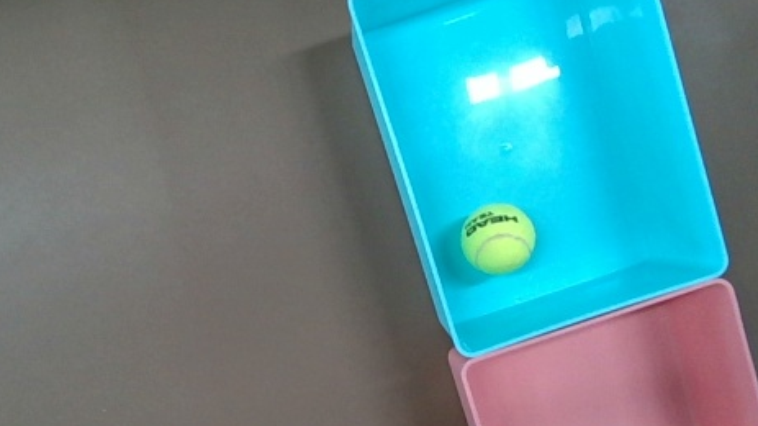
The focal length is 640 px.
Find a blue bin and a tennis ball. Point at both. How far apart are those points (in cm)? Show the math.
Blue bin: at (516, 54), depth ≈ 61.2 cm
Tennis ball: at (496, 238), depth ≈ 57.1 cm
Difference across the image ≈ 18.5 cm
Depth difference = 61.2 − 57.1 = 4.1 cm
Distance = √(difference across the image² + depth difference²) = √(18.5² + 4.1²) = 18.9 cm
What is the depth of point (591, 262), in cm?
62.9
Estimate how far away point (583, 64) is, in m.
0.613
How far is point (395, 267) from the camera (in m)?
0.629
